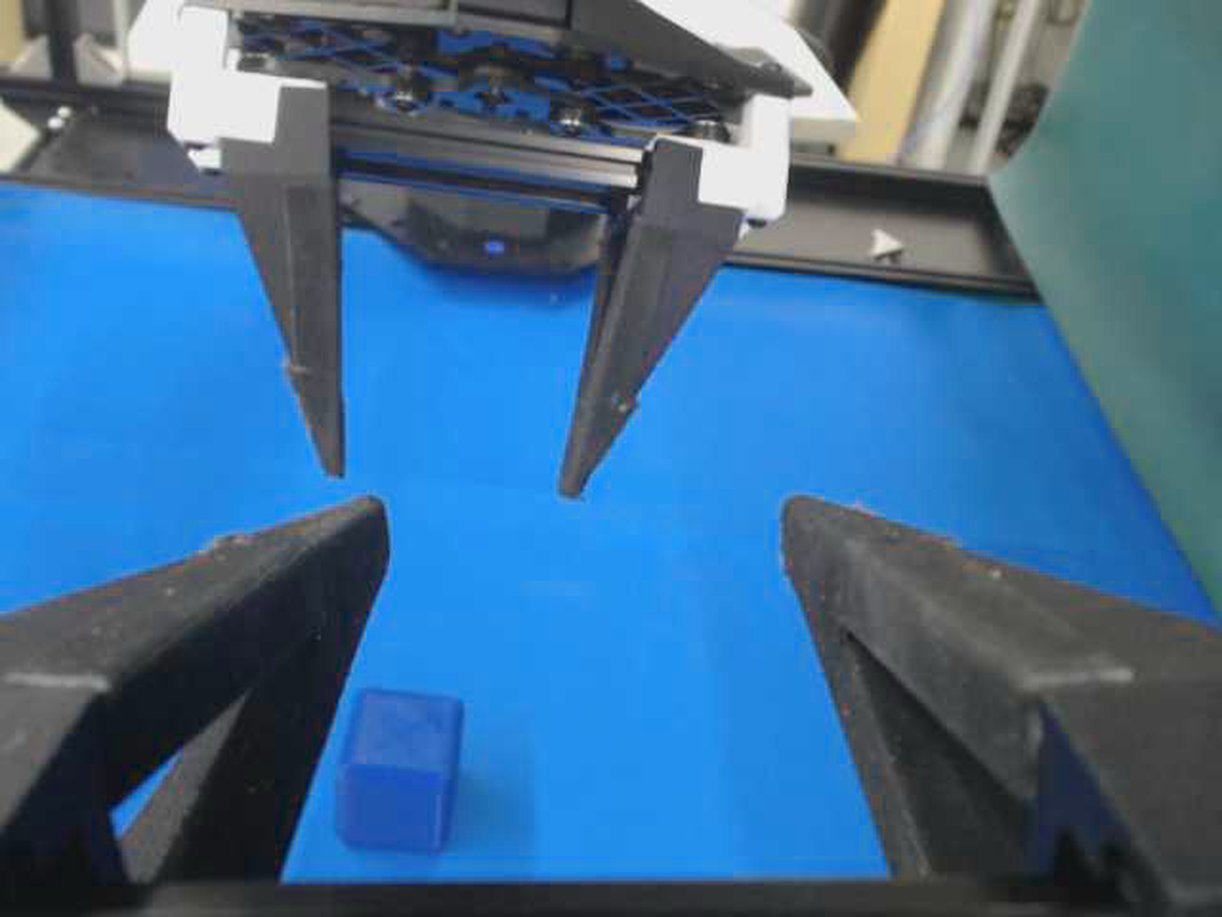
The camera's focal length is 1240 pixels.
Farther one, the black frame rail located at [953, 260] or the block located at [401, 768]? The black frame rail
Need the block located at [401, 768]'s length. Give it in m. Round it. Approximately 0.06 m
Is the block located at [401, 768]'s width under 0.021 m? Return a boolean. False
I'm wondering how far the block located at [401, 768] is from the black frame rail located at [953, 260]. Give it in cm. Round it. Approximately 60 cm
